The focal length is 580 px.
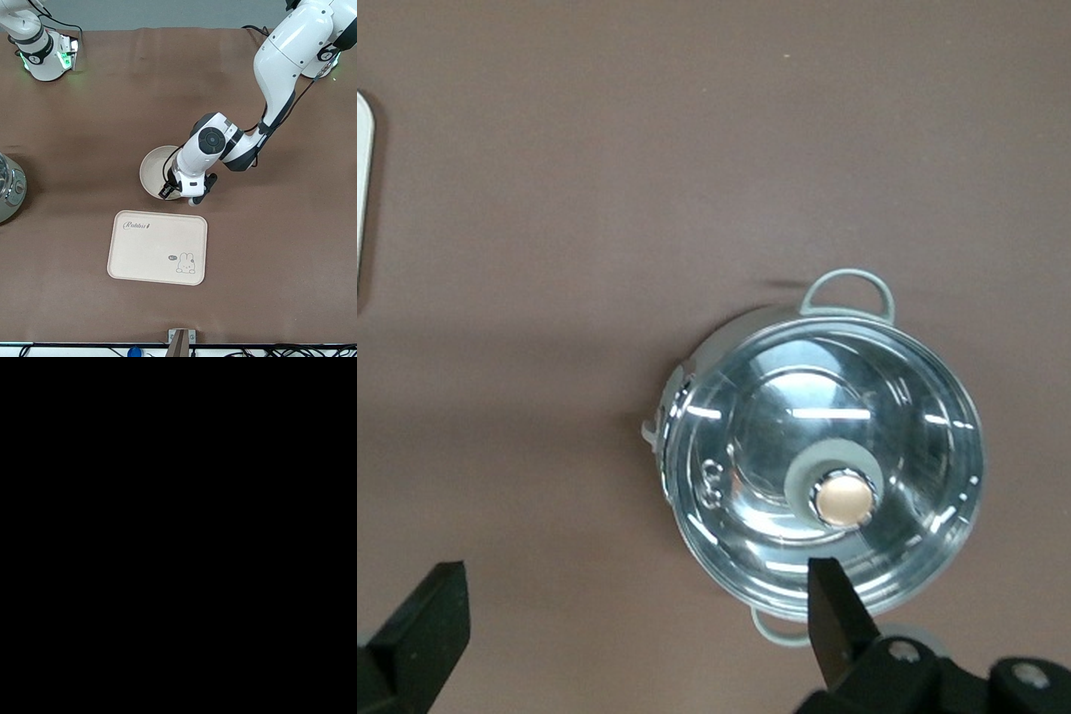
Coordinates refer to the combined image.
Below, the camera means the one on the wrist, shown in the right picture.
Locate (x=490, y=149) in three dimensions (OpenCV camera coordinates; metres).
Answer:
(-0.210, -0.195, 0.525)

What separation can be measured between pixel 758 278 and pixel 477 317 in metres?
0.276

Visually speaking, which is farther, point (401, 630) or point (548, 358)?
point (548, 358)

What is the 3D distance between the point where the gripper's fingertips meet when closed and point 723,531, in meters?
0.334

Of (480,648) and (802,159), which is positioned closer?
(802,159)

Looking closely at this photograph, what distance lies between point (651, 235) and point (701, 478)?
23.2cm

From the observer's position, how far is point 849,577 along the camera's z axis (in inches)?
19.27

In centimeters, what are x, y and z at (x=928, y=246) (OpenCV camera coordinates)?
(20.5, -10.6, 56.4)

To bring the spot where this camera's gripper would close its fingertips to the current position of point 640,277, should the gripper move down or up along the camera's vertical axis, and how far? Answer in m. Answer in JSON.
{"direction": "up", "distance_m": 0.137}

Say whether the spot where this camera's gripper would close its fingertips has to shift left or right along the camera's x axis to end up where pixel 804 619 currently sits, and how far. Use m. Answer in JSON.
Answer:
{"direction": "right", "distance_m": 0.094}

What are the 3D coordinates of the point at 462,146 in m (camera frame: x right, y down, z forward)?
(-0.235, -0.197, 0.523)

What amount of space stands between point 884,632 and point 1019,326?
342 mm

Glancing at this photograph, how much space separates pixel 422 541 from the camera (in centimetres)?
56.8

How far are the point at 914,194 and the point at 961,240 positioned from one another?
0.064m

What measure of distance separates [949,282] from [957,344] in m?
0.062

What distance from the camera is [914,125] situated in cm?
54.8

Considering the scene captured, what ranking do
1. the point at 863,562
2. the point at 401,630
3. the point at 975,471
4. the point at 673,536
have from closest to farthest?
the point at 401,630 < the point at 975,471 < the point at 863,562 < the point at 673,536

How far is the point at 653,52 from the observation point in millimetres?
525

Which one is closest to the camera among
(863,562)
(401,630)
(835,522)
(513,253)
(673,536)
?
(401,630)

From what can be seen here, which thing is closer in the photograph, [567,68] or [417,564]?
[567,68]

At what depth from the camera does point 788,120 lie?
54.0 cm

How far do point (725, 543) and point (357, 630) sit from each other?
16.40 inches

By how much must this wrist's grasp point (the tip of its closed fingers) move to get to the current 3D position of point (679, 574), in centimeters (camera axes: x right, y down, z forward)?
(-1.5, 16.4, 42.7)

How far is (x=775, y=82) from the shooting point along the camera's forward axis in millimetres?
535

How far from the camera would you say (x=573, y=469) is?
568 millimetres

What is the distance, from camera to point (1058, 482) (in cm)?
60.2

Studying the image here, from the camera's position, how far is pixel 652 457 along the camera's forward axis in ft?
1.880
